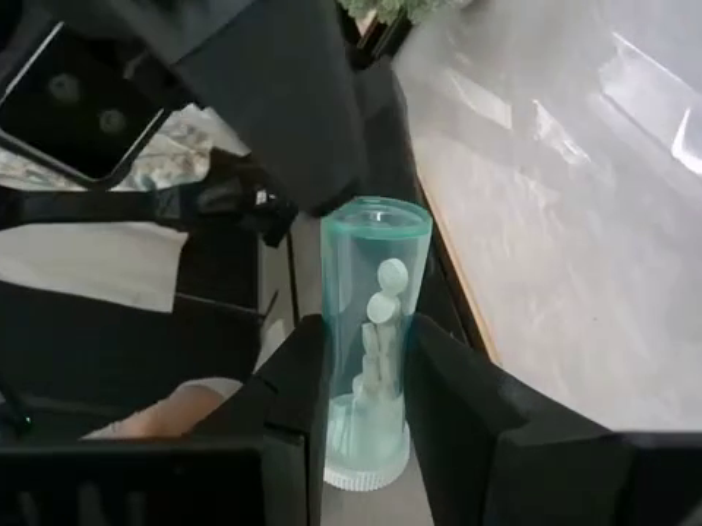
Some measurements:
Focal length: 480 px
Input: I want to know how far pixel (x=81, y=328) is from the camera. Answer in feet. Answer in JSON.
Output: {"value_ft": 9}
Input: Depth to pixel (x=173, y=335), please. Answer in feet. Answer in JSON.
Output: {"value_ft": 9}
Input: Pixel (x=81, y=328) and the green vial at (x=372, y=329): distance? Answer in feet. Answer in JSON.
Output: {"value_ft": 10}
Input: Compute the depth difference, pixel (x=82, y=268) minus the green vial at (x=372, y=329). Answer in feet. Answer in JSON.
Output: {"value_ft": 9}
Input: Q: distance between pixel (x=98, y=373) and pixel (x=236, y=273)? Answer in feet. Answer in JSON.
Output: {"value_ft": 4}
